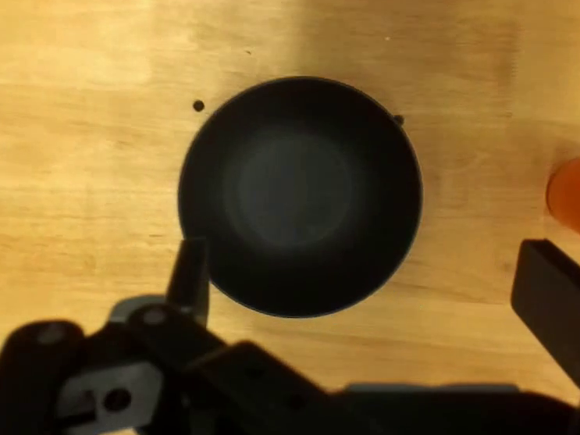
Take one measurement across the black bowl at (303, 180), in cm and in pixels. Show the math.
Physical size ≈ 17.2 cm
Edge pixels: (239, 94), (364, 297)
Size in the image = sqrt((364 - 239)^2 + (297 - 94)^2) = 238 px
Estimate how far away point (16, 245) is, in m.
0.482
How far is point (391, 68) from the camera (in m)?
0.457
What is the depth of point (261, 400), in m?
0.084
